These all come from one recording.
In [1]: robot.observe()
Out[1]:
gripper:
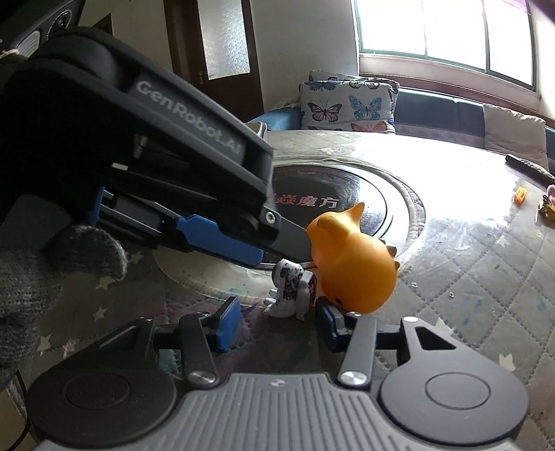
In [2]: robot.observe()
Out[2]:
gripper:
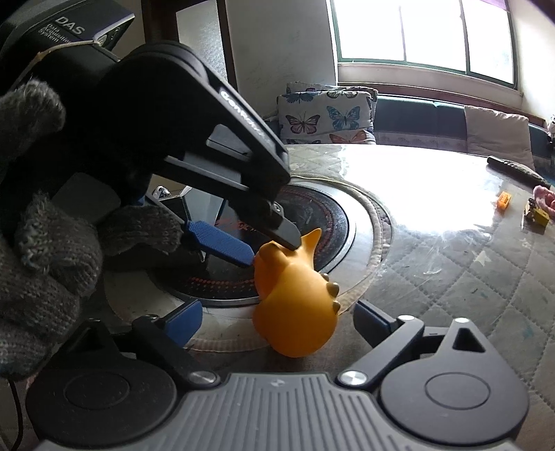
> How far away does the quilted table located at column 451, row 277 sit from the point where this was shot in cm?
18.0cm
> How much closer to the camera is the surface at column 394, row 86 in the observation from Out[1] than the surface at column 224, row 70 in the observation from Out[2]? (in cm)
66.1cm
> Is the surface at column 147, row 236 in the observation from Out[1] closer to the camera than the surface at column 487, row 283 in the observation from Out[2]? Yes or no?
yes
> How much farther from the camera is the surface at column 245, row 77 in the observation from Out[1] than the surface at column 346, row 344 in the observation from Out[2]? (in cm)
185.2cm
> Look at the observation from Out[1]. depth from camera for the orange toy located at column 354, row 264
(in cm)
14.5cm
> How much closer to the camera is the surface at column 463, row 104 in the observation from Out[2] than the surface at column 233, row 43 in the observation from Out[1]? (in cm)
38.0cm
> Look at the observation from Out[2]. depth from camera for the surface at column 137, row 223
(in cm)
8.9cm
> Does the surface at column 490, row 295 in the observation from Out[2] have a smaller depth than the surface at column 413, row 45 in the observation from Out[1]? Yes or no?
yes
